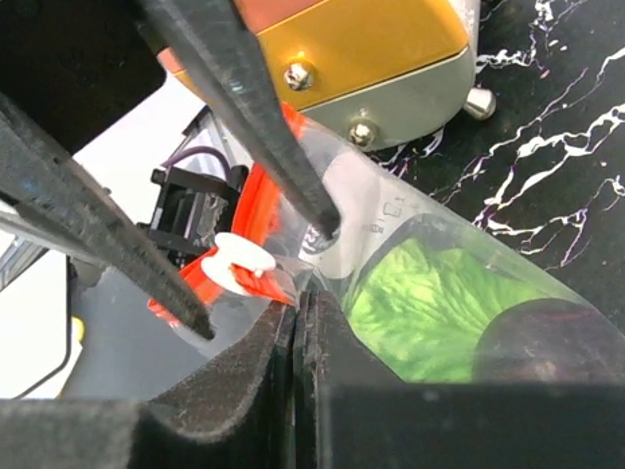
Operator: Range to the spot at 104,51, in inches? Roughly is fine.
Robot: About 6 in.
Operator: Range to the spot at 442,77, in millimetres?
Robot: About 396 mm.
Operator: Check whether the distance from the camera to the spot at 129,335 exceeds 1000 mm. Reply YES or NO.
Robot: NO.
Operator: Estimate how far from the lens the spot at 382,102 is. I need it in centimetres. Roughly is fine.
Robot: About 43 cm.
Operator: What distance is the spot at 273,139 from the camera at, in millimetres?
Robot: About 150 mm.
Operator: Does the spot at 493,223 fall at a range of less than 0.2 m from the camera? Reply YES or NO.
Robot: NO.
